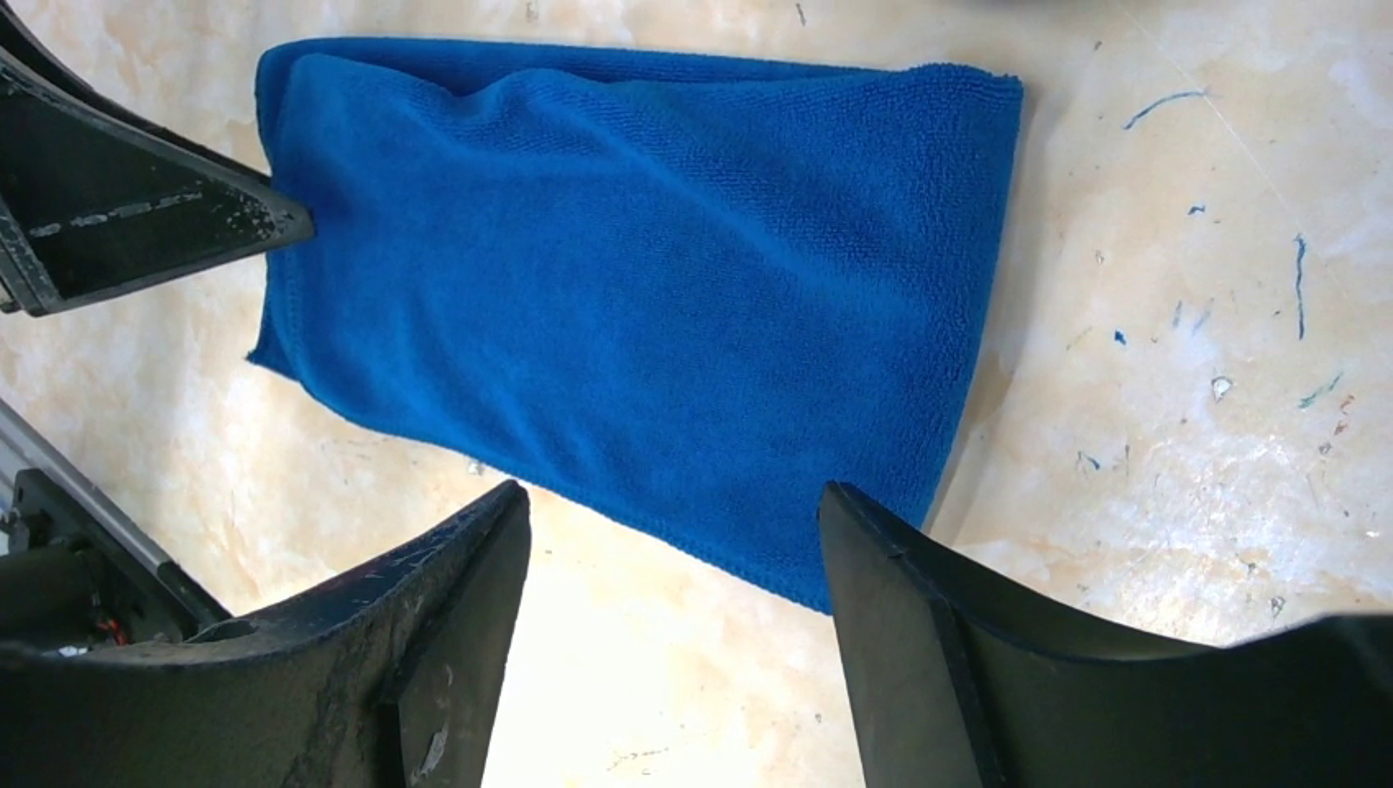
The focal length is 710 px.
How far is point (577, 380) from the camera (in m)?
0.250
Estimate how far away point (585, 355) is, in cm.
24.8
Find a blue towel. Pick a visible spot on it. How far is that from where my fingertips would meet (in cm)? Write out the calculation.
Where the fingertips would meet: pixel (678, 496), depth ≈ 14.9 cm
Blue towel: pixel (636, 288), depth ≈ 23.4 cm
Forward = object depth - fingertip depth = 23.4 - 14.9 = 8.5 cm
Right of the fingertips ≈ -1.6 cm
Down from the fingertips ≈ -5.7 cm
Total distance = √(forward² + right² + down²) = √(8.5² + (-1.6)² + (-5.7)²) = 10.4 cm
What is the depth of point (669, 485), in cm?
23.7
